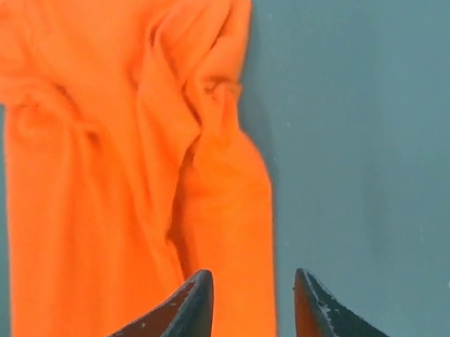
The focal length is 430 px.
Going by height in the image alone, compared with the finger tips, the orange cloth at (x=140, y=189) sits higher.
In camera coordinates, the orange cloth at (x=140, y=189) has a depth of 28.9 cm.
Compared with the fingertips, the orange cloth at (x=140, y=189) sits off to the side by 8.0 cm left.
